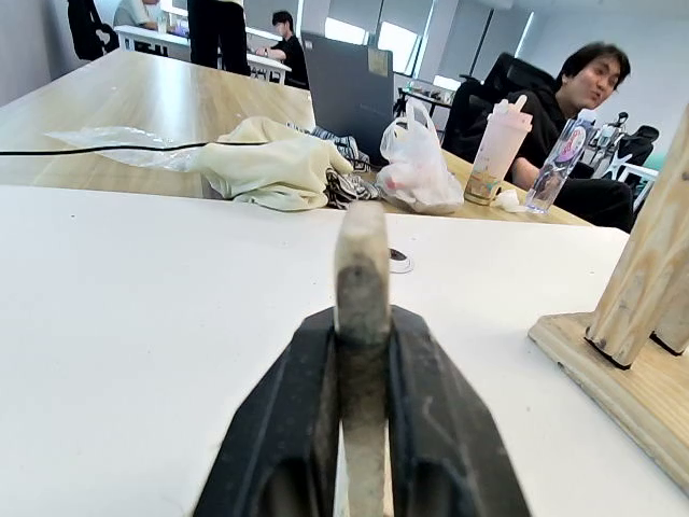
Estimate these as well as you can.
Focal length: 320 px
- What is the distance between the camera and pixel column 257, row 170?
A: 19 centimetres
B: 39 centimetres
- B
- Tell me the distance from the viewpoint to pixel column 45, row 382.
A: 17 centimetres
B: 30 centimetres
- A
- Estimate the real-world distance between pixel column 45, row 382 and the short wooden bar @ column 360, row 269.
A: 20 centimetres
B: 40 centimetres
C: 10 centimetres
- A
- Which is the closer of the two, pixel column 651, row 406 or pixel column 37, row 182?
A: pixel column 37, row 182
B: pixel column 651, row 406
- B
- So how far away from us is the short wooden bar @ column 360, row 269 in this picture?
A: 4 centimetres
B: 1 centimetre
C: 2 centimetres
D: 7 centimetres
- D
